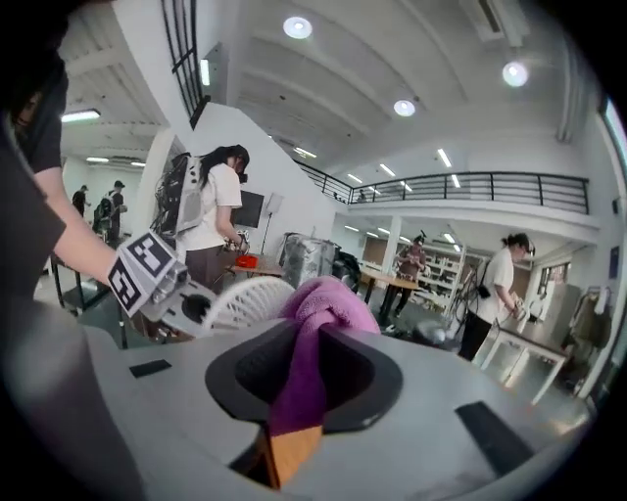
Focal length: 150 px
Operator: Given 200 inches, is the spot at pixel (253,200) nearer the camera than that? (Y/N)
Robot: Y
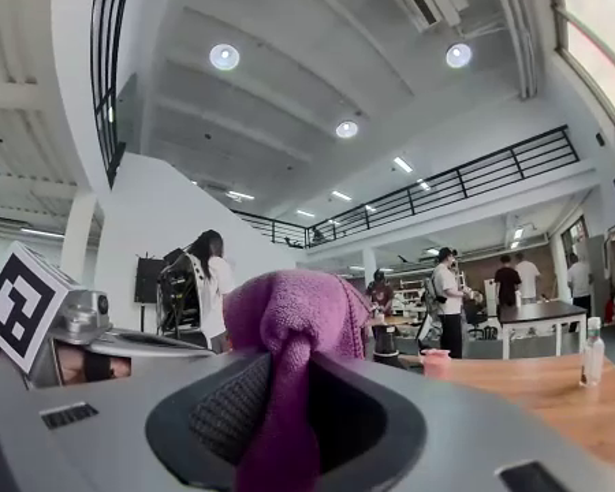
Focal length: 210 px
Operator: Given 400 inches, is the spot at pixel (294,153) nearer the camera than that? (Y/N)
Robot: Y
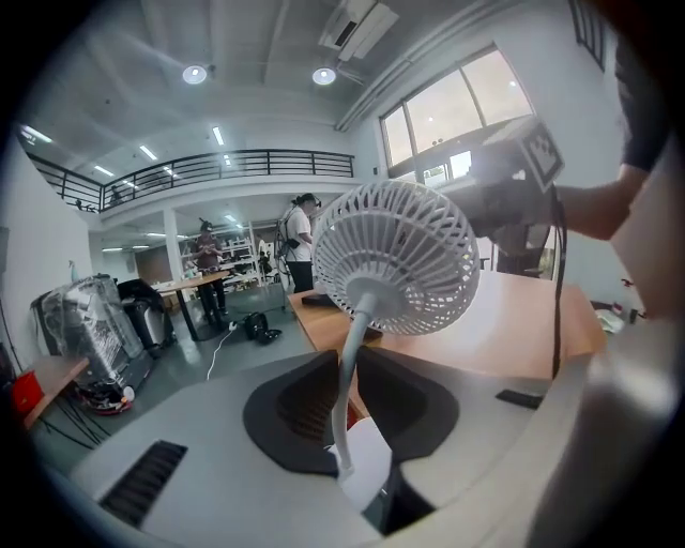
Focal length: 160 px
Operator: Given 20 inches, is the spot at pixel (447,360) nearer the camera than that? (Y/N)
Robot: Y
